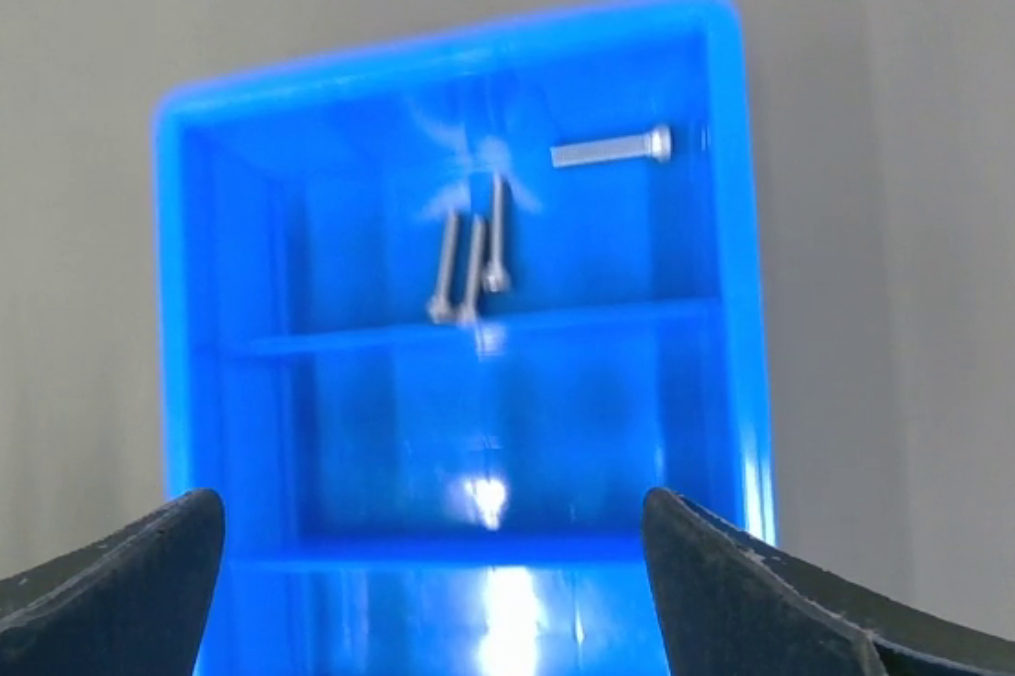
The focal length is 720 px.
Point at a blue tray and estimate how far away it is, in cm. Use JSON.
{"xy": [435, 654], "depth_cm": 31.1}
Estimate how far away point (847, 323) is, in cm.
27.5
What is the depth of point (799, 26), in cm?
28.0
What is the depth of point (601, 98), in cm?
25.8
